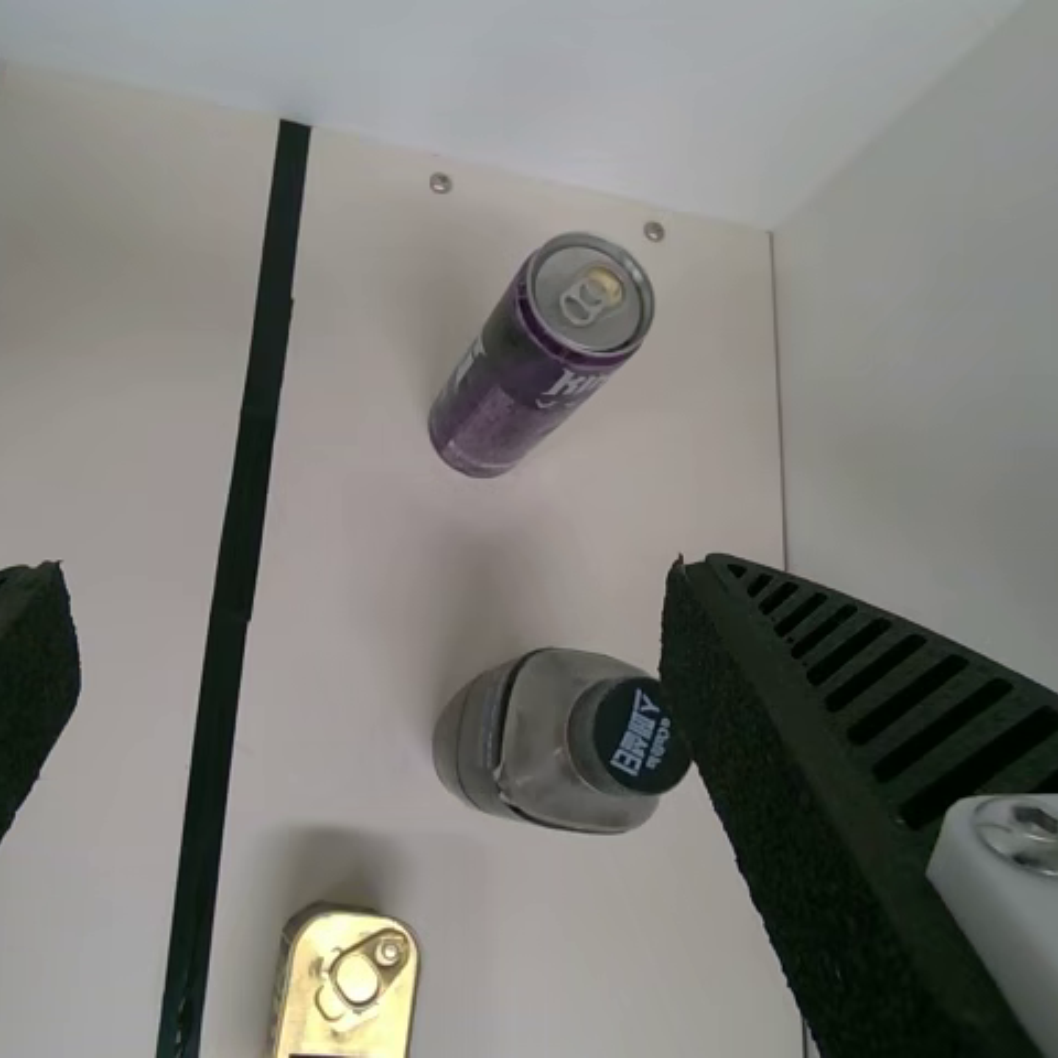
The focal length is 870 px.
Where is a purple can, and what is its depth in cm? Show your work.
Pixel: (574, 314)
Edge pixels: (492, 312), (581, 401)
Apparent span = √((581 - 492)² + (401 - 312)²) = 126 px
True span ≈ 5.3 cm
Distance from the camera = focal length × true span / apparent span = 870 × 5.3 / 126 = 36.6 cm
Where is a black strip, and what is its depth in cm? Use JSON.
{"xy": [236, 578], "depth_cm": 42.8}
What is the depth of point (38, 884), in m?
0.374
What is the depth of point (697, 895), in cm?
44.5
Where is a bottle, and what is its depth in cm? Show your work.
Pixel: (558, 739)
Edge pixels: (545, 826), (582, 653)
Apparent span = √((582 - 545)² + (826 - 653)²) = 177 px
True span ≈ 6.4 cm
Distance from the camera = focal length × true span / apparent span = 870 × 6.4 / 177 = 31.5 cm
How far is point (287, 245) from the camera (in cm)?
48.1
